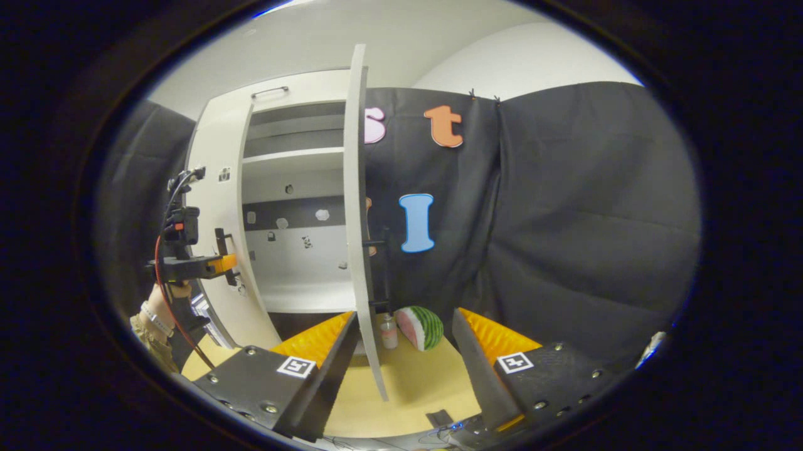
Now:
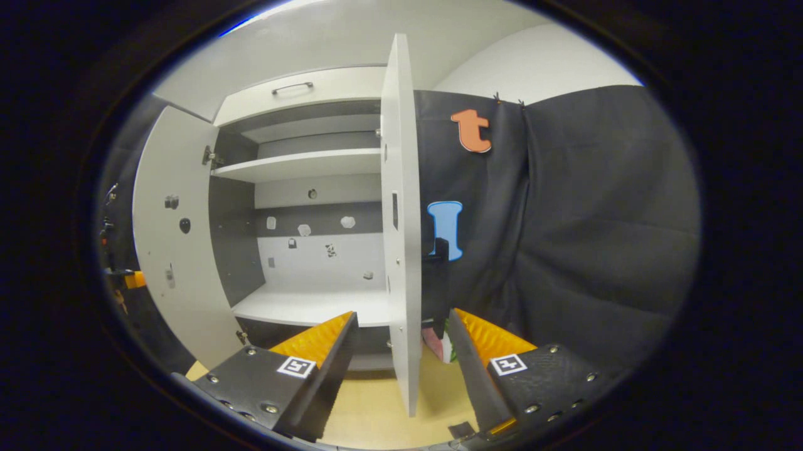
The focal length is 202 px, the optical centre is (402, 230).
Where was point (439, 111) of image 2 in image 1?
[413, 108]
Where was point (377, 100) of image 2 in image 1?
[344, 102]
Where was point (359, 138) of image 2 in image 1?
[330, 137]
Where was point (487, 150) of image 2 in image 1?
[458, 144]
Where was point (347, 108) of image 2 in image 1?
[319, 109]
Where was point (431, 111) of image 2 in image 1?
[406, 108]
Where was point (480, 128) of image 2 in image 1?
[453, 123]
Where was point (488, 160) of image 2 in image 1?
[459, 154]
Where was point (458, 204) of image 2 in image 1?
[429, 196]
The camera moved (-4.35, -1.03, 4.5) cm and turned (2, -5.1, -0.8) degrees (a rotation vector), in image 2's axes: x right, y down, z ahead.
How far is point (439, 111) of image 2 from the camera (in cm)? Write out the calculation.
In image 1: (413, 108)
Lens distortion: too large to triangulate
Estimated depth ≈ 86.9 cm
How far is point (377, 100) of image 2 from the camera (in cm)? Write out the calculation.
In image 1: (344, 102)
Lens distortion: too large to triangulate
Estimated depth ≈ 40.6 cm
